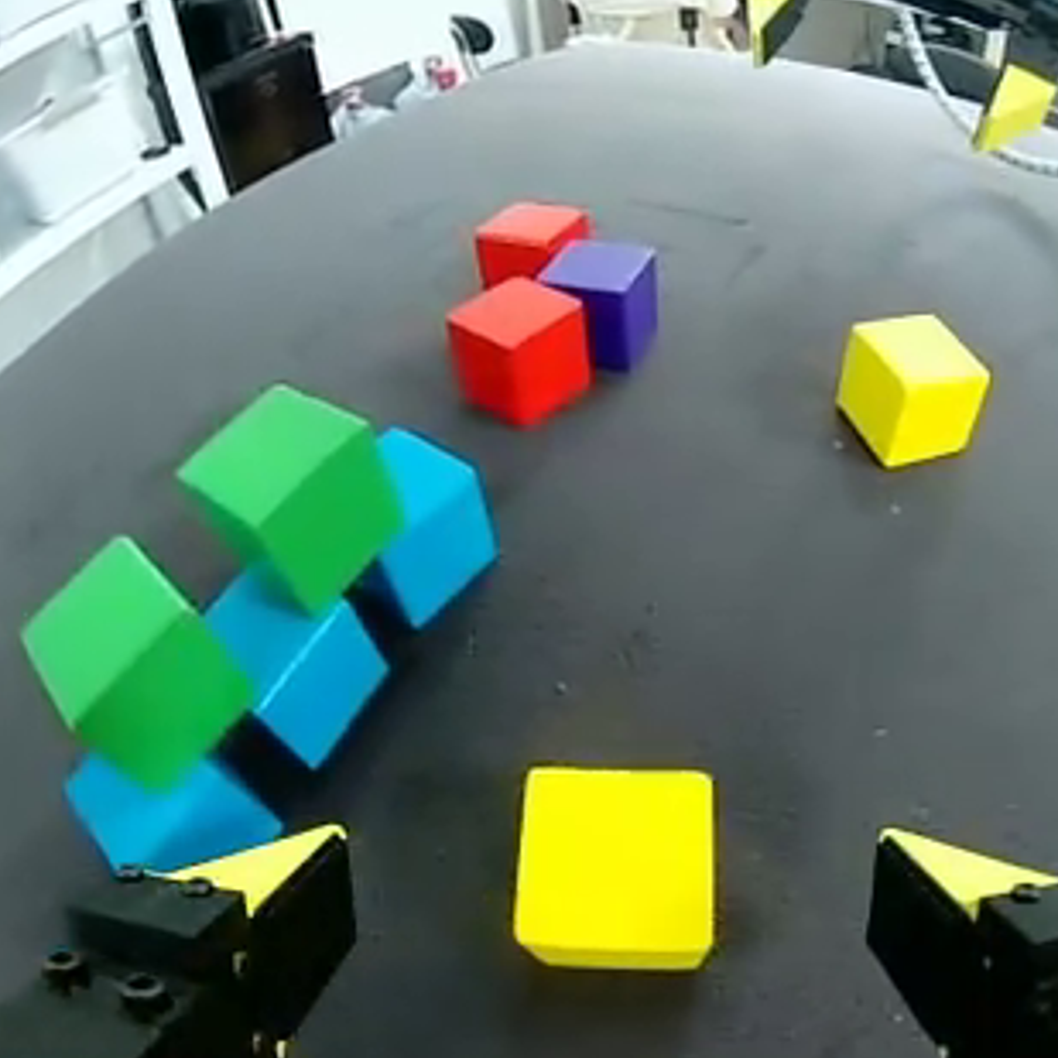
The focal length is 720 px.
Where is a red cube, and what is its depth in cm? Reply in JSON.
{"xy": [518, 337], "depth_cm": 19.0}
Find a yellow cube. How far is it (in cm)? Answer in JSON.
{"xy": [618, 844], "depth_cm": 10.7}
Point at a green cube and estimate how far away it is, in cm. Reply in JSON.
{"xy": [296, 484], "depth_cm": 11.8}
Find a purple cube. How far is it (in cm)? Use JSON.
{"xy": [611, 272], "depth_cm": 20.8}
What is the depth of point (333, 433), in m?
0.125
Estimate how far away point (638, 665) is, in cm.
16.1
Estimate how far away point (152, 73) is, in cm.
117.7
